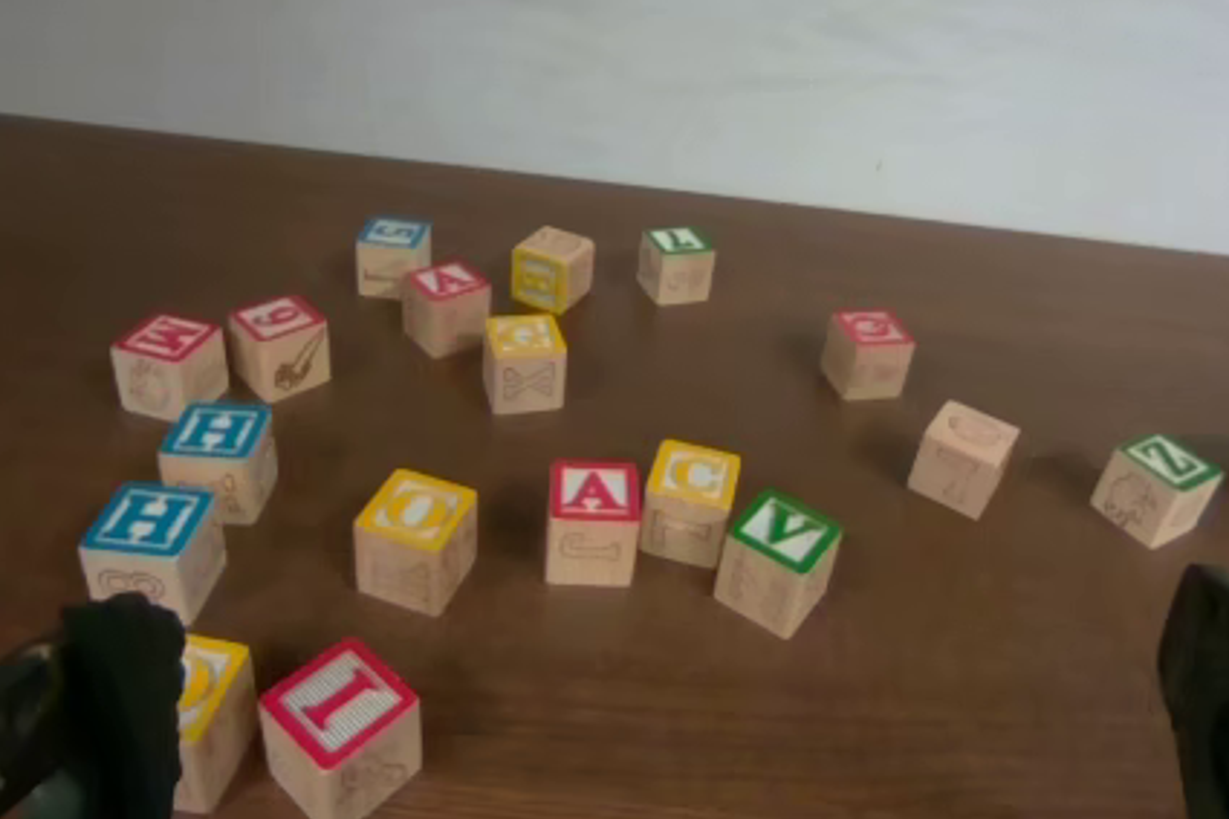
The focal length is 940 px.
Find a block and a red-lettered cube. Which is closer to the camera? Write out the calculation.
Block: at (414, 528), depth ≈ 29.6 cm
Red-lettered cube: at (446, 296), depth ≈ 41.9 cm
Comparison: 29.6 < 41.9
Closer: block
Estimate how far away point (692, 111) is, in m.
0.598
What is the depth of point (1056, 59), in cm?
57.3
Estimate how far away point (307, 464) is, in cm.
36.1
